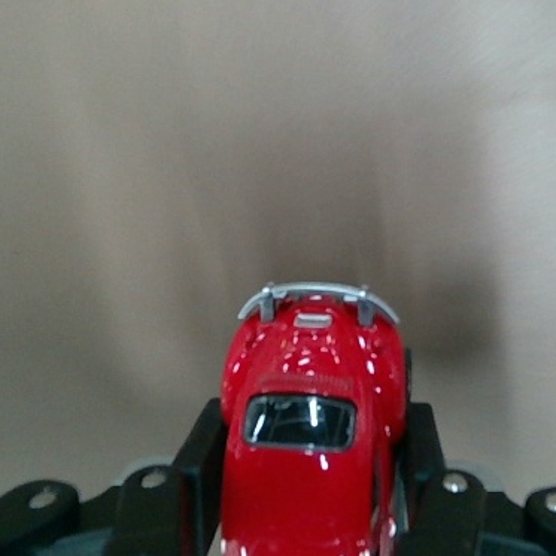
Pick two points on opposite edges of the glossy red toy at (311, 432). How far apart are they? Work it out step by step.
Physical size: about 4.0 cm
Endpoints: (228, 432), (403, 432)
Size in the image = 403 - 228 = 175 px
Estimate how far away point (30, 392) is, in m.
0.223
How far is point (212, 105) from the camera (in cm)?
19.7
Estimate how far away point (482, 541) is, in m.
0.102
